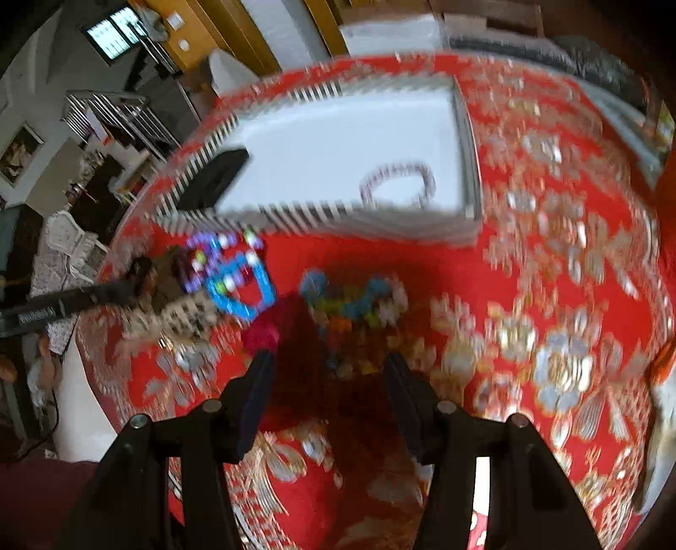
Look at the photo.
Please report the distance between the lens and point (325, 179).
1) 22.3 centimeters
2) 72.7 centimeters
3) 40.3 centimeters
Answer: 1)
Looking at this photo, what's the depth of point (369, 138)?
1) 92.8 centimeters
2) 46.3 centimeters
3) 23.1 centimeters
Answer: 3)
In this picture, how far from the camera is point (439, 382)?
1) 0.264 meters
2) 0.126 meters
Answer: 2)
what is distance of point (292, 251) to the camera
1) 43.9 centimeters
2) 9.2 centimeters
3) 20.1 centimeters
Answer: 3)
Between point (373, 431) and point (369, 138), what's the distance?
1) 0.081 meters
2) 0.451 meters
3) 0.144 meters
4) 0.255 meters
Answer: 4)
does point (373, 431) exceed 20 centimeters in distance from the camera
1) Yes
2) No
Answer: 2)
